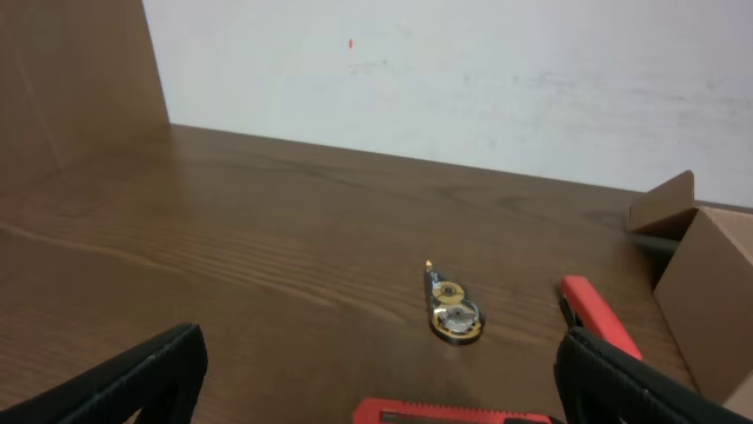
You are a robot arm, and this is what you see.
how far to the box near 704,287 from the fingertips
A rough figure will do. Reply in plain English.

The gap between the jaw tips and the box near 704,287 is about 13 in.

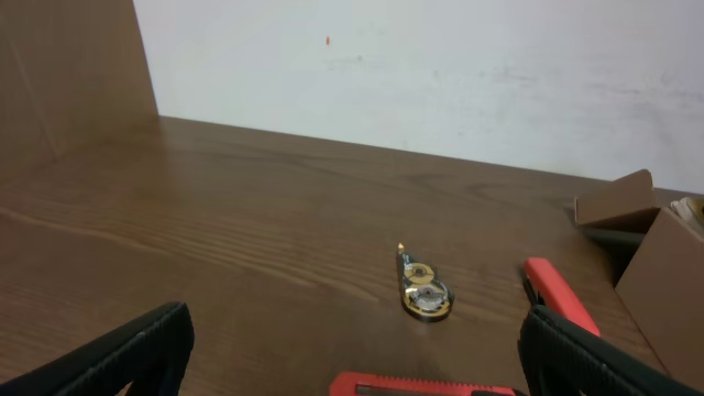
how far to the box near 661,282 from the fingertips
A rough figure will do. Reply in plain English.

The gap between the jaw tips and the box near 661,282 is about 13 in.

